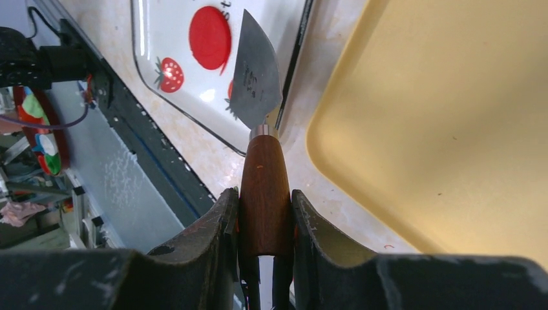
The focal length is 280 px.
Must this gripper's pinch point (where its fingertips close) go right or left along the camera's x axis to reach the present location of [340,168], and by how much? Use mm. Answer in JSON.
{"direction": "right", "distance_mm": 63}

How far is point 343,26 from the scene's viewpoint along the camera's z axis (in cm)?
21.1

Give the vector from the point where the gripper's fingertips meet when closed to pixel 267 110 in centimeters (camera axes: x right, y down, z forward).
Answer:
(-0.1, -5.6, 6.8)

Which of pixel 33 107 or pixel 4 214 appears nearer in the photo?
pixel 33 107

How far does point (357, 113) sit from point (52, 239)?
6.227 meters

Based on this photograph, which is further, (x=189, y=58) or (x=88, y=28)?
(x=88, y=28)

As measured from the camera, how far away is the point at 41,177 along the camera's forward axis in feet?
10.535

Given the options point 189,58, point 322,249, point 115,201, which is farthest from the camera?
point 115,201

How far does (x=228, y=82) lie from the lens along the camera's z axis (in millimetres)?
306

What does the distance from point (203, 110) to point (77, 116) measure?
499 mm

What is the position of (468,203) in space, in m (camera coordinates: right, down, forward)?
(0.135, 0.032, 0.192)

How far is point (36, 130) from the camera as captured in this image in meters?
0.881

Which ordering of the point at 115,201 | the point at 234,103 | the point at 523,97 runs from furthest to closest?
the point at 115,201 > the point at 234,103 > the point at 523,97

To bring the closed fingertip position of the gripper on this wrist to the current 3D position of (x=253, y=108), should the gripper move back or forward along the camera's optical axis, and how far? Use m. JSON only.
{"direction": "forward", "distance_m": 0.080}

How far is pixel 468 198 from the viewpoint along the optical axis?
0.626 feet

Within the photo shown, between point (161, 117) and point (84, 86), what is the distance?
0.970ft

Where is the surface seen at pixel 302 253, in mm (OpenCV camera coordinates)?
(9, 29, 84)

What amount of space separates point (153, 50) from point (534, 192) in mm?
420

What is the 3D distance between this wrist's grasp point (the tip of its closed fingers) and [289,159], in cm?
14.1

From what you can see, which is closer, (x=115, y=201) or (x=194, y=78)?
(x=194, y=78)

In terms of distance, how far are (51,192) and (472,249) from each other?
3.999 m

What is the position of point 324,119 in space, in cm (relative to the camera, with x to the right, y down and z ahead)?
(4.3, -3.3, 24.2)

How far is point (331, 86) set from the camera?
8.78 inches

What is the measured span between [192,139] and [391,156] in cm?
27.0

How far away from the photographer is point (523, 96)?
15.7cm

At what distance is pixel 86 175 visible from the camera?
2.527ft

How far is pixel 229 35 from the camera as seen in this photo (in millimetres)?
282
